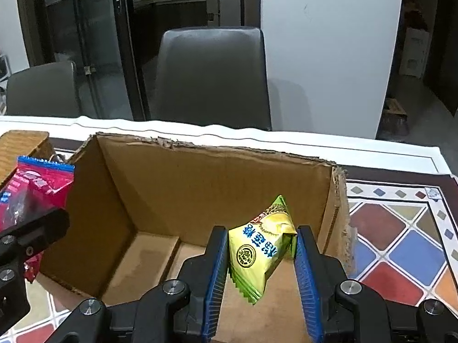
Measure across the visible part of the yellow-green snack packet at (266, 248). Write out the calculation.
Real size ≈ 3.2 cm
Endpoints: (230, 274), (295, 229)
Size in the image = √((295 − 230)² + (274 − 229)²) = 79 px
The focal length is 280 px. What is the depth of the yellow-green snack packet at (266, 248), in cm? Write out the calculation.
Distance from the camera = focal length × real size ÷ size in the image = 280 × 3.2 ÷ 79 = 11.3 cm
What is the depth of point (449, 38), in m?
2.32
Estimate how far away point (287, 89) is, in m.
1.29
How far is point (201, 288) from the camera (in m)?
0.08
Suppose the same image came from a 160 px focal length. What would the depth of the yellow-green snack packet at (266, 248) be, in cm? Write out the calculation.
Distance from the camera = focal length × real size ÷ size in the image = 160 × 3.2 ÷ 79 = 6.5 cm
